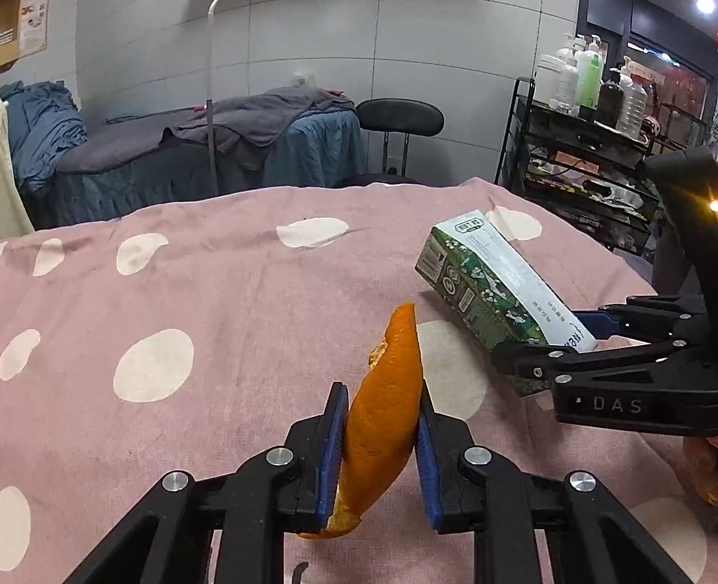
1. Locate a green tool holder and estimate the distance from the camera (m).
I don't see any green tool holder in this image.
2. Where in the image can you see an orange peel?
(381, 422)
3. How far is the point at (485, 47) beyond the point at (372, 310) as seen from the camera? Tell me briefly.
The point at (485, 47) is farther by 0.722 metres.
4. Camera distance of the point at (429, 110)? Tell me briefly.
Looks like 1.090 metres.
5. Give a pixel on a massage bed, and its distance along the optical axis in m.
(179, 171), 0.823 metres
6. Point to a black chair.
(398, 119)
